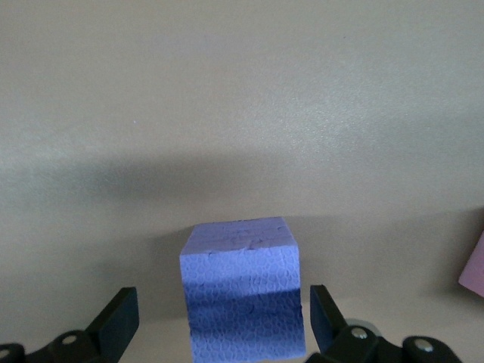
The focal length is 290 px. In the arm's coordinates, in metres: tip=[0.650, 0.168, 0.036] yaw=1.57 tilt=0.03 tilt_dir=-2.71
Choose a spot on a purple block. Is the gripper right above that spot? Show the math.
Purple block: at (243, 288)
Spot straight below the gripper: (224, 289)
Gap right in the picture ≈ 0.011 m
Gap up in the picture ≈ 0.010 m
Picture right, in the arm's axes = (cos(yaw), sin(yaw)) = (cos(1.57), sin(1.57)) = (0.001, 1.000)
Picture up, in the arm's axes = (-sin(yaw), cos(yaw)) = (-1.000, 0.001)
Move = gap right * picture right + gap up * picture up = 0.011 * (0.001, 1.000) + 0.010 * (-1.000, 0.001) = (-0.010, 0.011) m
New position = tip + move = (0.650, 0.168) + (-0.010, 0.011) = (0.640, 0.179) m
Length of the move = sqrt((-0.010)^2 + 0.011^2) = 0.015 m
Lined up (within 0.02 m)? 0.015 < 0.02, so yes
